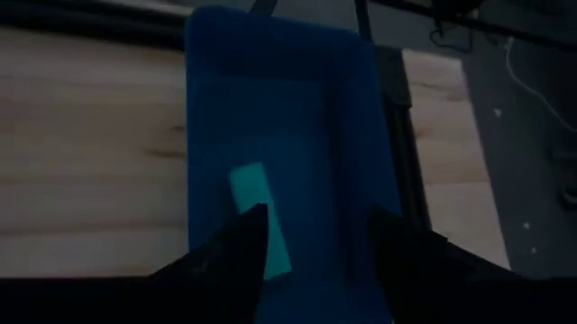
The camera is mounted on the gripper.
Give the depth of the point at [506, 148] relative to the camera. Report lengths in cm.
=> 165.9
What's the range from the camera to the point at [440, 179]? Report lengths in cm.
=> 29.3
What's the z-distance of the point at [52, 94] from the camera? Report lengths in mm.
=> 194
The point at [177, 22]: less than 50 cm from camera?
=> yes
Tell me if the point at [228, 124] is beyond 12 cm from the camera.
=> yes
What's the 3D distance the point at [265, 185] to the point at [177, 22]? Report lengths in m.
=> 0.144
